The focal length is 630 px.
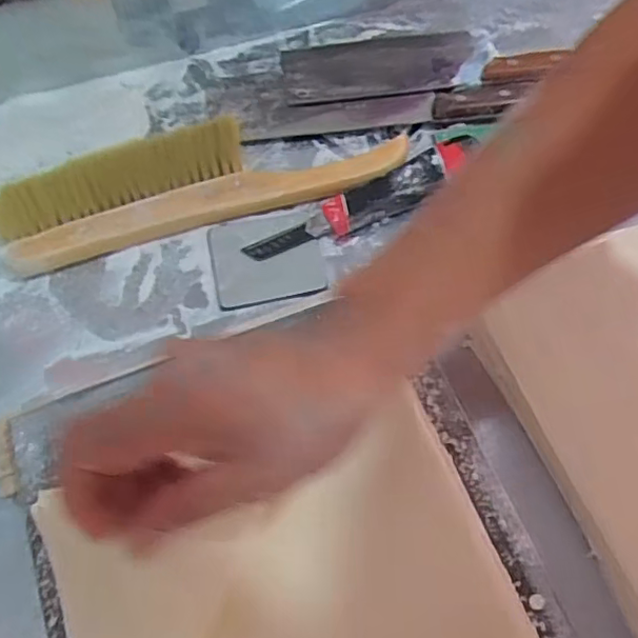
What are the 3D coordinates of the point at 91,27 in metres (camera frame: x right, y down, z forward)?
(-0.202, -0.258, 0.556)

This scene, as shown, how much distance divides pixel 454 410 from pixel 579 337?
10.4cm

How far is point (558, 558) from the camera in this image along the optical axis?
0.392 m

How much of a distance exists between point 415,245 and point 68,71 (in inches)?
18.04

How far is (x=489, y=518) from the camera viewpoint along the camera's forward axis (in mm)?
368

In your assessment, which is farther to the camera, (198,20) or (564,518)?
(198,20)

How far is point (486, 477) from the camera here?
0.379 meters

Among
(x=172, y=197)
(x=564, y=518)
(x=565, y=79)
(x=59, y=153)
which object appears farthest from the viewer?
(x=59, y=153)

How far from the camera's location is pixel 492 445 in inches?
16.87

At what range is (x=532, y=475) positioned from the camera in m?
0.417

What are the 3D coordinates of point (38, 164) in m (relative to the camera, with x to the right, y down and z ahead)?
(-0.247, -0.136, 0.552)

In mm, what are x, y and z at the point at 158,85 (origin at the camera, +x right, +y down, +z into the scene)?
(-152, -220, 593)

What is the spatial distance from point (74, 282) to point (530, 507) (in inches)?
14.57

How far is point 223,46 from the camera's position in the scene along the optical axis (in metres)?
0.616

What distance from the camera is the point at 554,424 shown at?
419mm

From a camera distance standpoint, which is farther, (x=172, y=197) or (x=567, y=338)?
(x=172, y=197)

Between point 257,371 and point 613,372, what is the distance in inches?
11.16

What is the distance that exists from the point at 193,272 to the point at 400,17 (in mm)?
369

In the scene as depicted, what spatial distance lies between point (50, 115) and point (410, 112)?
0.322 metres

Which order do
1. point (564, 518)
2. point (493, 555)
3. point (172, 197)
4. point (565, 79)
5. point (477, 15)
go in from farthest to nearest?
point (477, 15) > point (172, 197) > point (564, 518) > point (493, 555) > point (565, 79)

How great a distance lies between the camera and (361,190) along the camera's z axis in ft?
1.683

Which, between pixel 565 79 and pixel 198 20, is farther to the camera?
pixel 198 20

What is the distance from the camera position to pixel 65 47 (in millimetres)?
568
